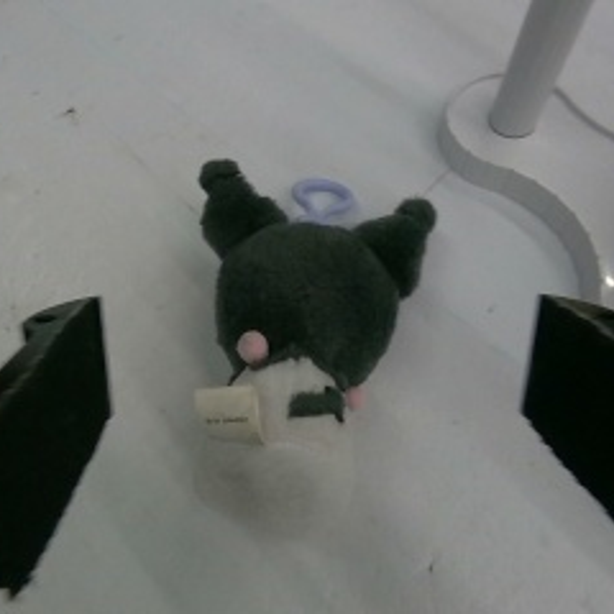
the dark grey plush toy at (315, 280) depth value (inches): 6.8
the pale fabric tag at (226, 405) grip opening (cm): 1.6
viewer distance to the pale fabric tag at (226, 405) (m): 0.149
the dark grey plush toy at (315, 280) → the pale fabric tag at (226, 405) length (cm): 5.0
